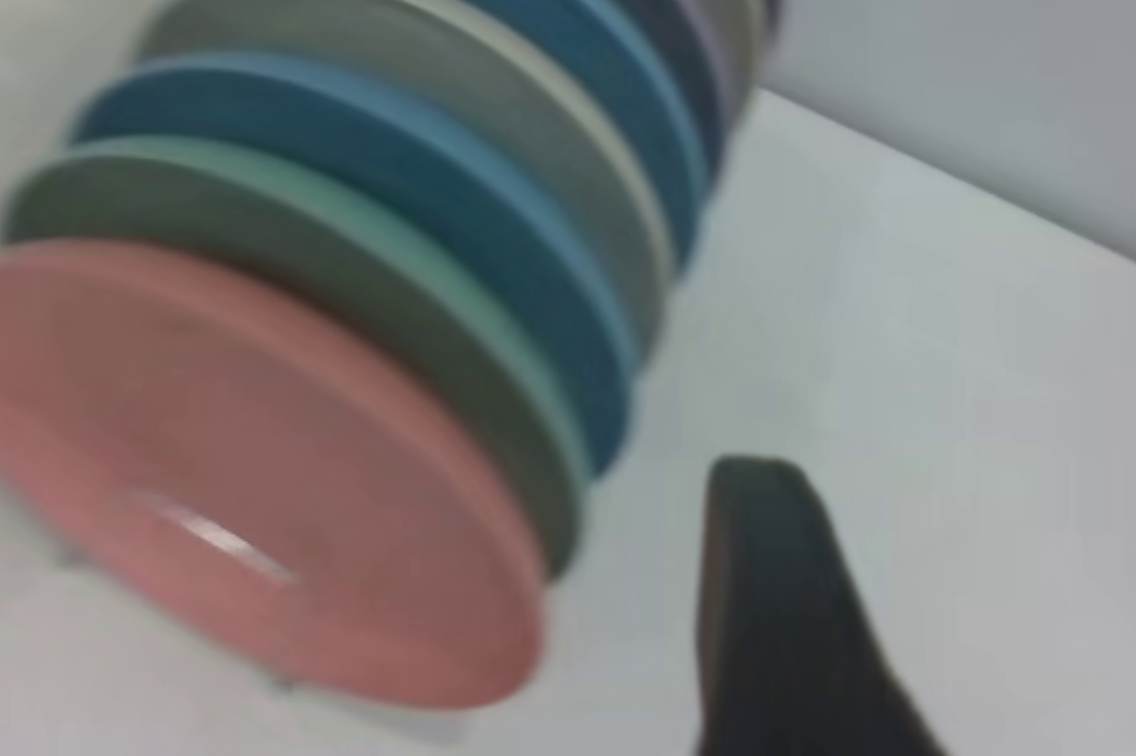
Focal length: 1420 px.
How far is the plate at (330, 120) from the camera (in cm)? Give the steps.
Physical size ≈ 15.8 cm
Edges: (162, 61), (637, 366)
Size in pixels = √((637 - 162)² + (366 - 61)²) = 564 px
Distance = focal length × physical size / size in pixels = 1420 × 15.8 / 564 = 39.8 cm
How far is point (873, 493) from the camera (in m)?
0.595
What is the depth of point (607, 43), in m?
0.424
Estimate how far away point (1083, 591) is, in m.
0.599
